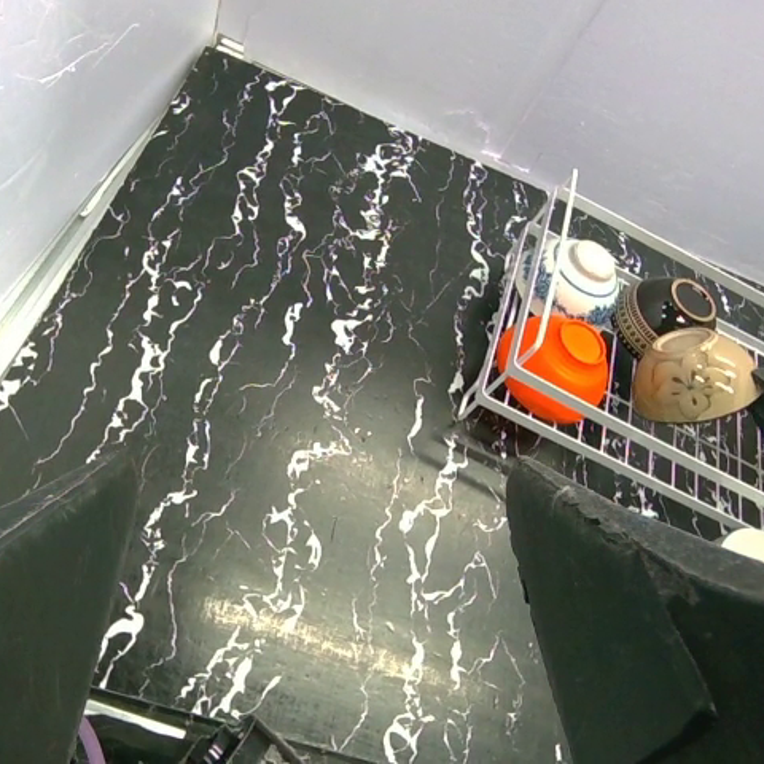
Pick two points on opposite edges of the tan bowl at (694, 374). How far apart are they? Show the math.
Actual span ≈ 8.8 cm
Edge pixels: (697, 328), (697, 420)
Span in the image = 420 − 328 = 92 px
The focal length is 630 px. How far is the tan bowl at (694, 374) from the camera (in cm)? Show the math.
Distance = focal length × actual span / span in the image = 630 × 8.8 / 92 = 60.3 cm
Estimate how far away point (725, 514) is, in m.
0.594
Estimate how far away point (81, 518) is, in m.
0.117
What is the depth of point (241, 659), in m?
0.449
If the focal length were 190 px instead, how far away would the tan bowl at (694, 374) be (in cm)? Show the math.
Distance = focal length × actual span / span in the image = 190 × 8.8 / 92 = 18.2 cm
